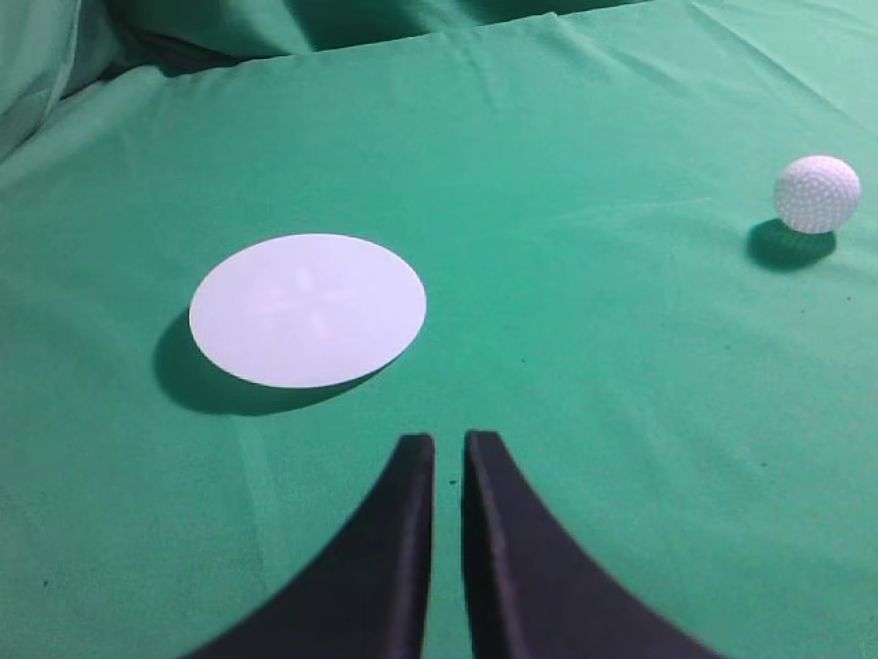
| the round white plate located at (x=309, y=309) along-axis offset from the fingertips | 223 millimetres |
| axial distance tip to the ball | 244 millimetres |
| gripper line-up move for the ball | right 189 millimetres, up 4 millimetres |
| L/R of the round white plate w.r.t. gripper | left |
